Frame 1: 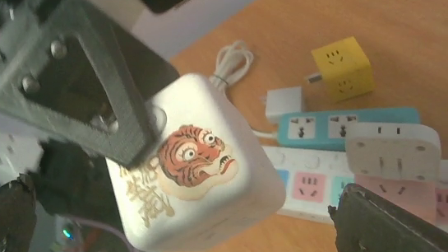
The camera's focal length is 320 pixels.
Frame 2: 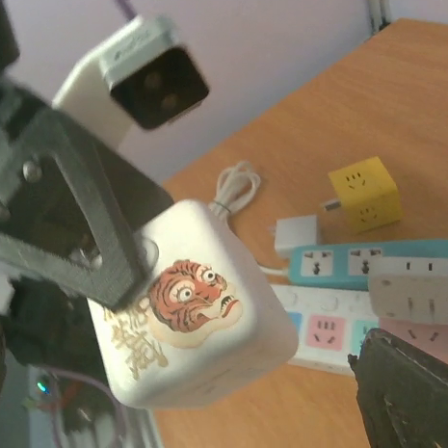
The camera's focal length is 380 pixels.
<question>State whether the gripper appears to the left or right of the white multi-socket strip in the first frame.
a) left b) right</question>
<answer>a)</answer>
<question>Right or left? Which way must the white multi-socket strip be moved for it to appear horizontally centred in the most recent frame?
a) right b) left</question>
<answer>b)</answer>
